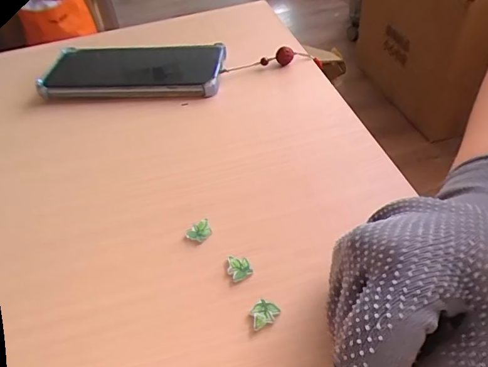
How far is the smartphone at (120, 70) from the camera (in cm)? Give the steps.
Edges: (46, 72), (220, 71)
Actual span parallel to the image plane ~ 17.2 cm
Span in pixels = sqrt((220 - 46)**2 + (72 - 71)**2) = 174 px
Focal length ~ 430 px
Depth = focal length * actual span / span in pixels = 430 * 17.2 / 174 = 42.5 cm
